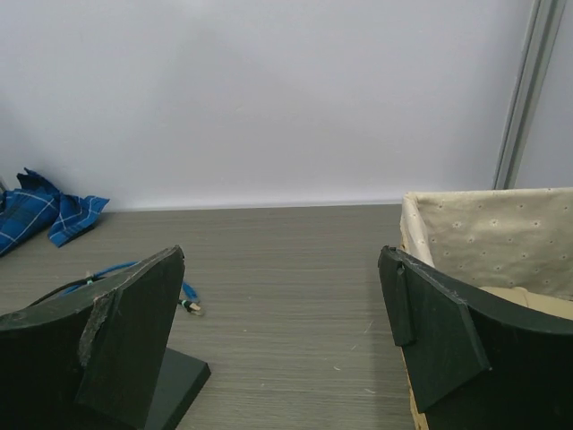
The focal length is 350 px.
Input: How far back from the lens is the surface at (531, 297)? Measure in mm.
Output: Roughly 334 millimeters
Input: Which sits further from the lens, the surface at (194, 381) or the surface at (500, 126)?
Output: The surface at (500, 126)
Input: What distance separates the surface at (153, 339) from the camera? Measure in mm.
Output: Roughly 117 millimeters
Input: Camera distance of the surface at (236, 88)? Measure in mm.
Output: Roughly 676 millimeters
